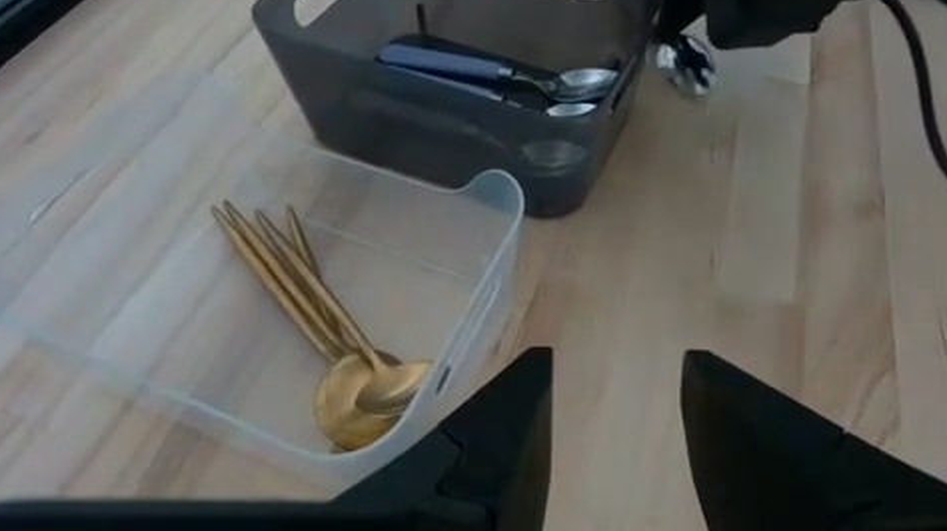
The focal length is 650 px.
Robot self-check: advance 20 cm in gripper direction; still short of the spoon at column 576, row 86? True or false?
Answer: true
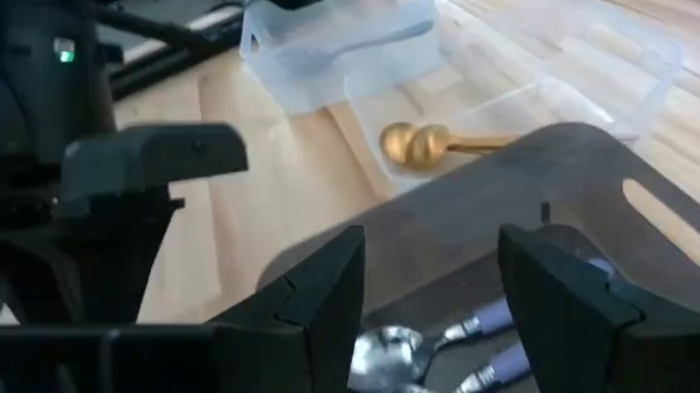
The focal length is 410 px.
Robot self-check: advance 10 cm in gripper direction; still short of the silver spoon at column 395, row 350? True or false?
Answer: false
